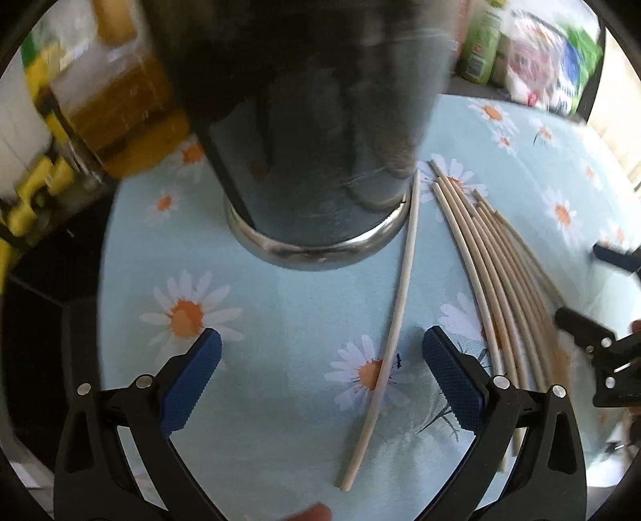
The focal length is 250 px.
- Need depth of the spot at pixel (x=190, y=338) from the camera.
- 0.116 m.
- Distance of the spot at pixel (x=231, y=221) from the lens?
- 0.139 m.
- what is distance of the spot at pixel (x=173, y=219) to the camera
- 0.147 m.
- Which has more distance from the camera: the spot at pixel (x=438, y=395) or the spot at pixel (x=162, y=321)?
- The spot at pixel (x=162, y=321).
